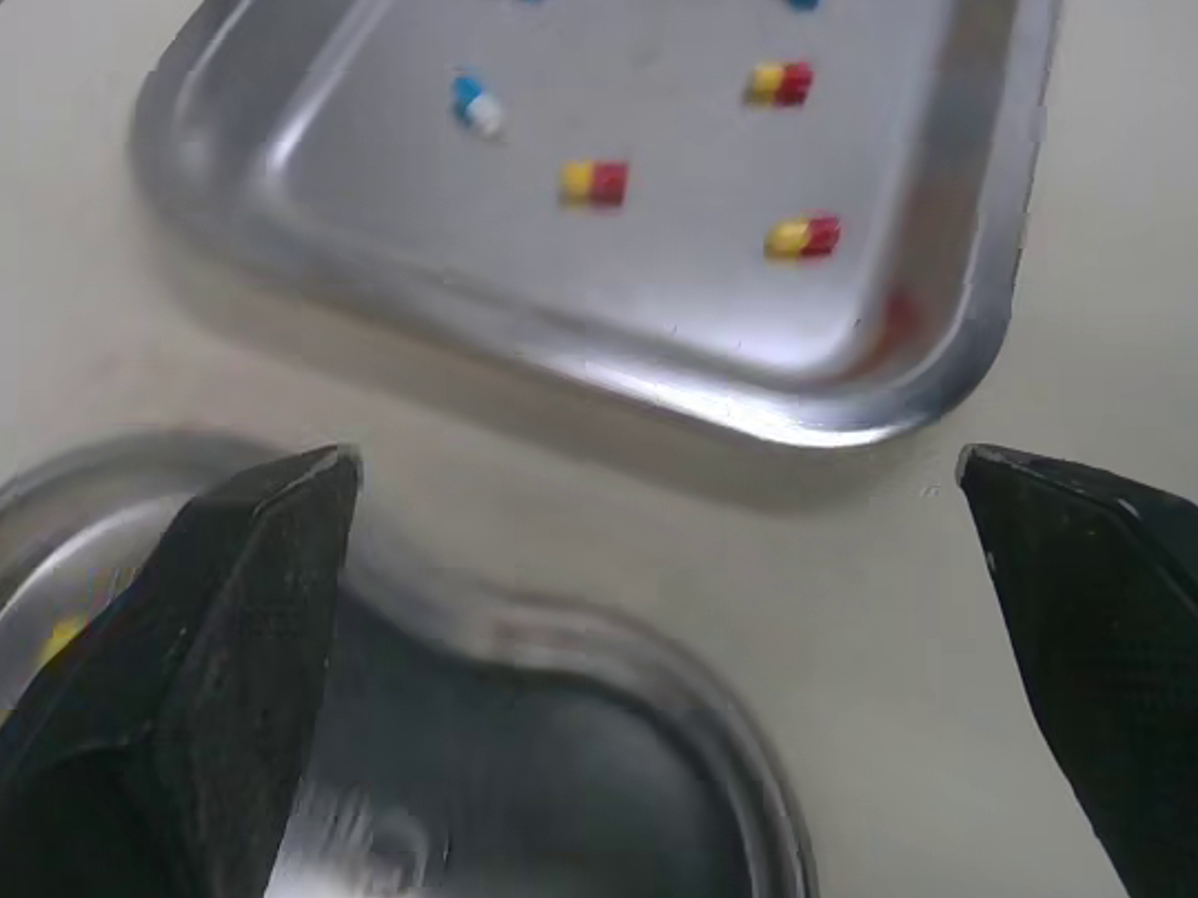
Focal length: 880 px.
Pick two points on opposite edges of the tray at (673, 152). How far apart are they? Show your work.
Real size ≈ 21.4 cm
Opposite edges: (134, 152), (1034, 152)
Apparent size = 1034 - 134 = 900 px
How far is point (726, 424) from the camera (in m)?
0.173
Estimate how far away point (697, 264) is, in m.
0.220
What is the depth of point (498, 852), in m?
0.158
